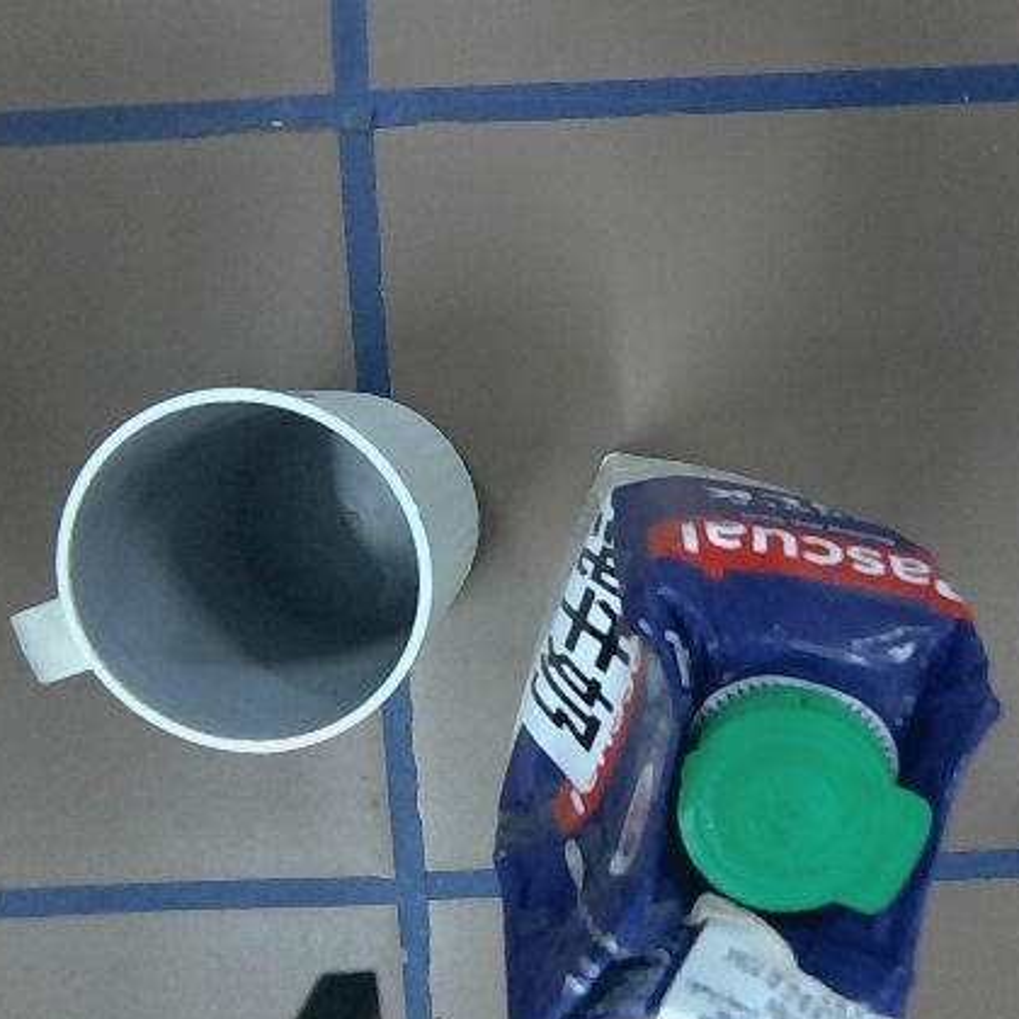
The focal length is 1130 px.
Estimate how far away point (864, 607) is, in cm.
17.1
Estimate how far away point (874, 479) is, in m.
0.343
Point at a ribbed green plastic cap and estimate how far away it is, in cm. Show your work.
Position in the image: (792, 811)
Edges: (680, 799), (923, 799)
Span in the image = 923 - 680 = 243 px
Actual span: about 3.4 cm
Depth = focal length * actual span / span in the image = 1130 * 3.4 / 243 = 15.8 cm
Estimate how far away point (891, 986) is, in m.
0.159
